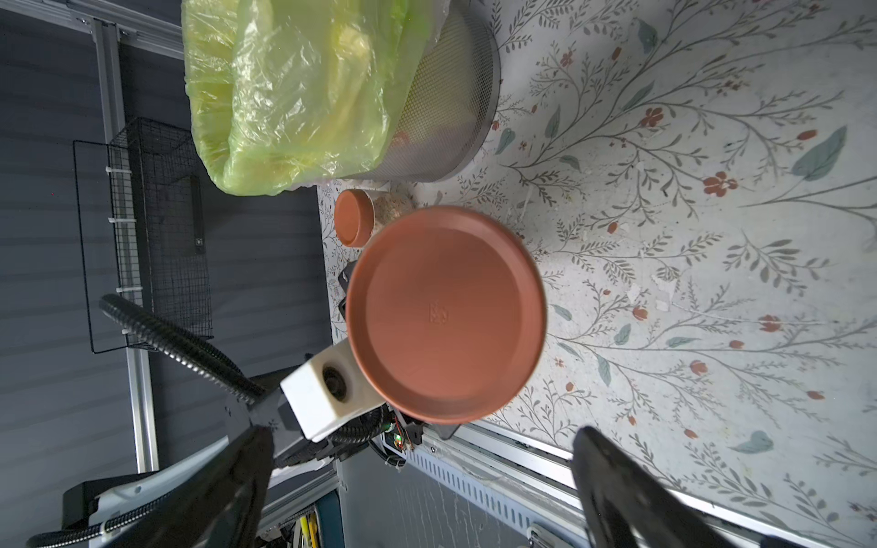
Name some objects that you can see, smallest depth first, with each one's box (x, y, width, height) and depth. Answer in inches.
yellow-green plastic bag: [182, 0, 252, 195], 8.0 in
mesh trash bin: [344, 1, 156, 181], 13.5 in
jar with orange lid: [334, 189, 80, 59], 17.3 in
black wire basket: [104, 118, 109, 221], 24.4 in

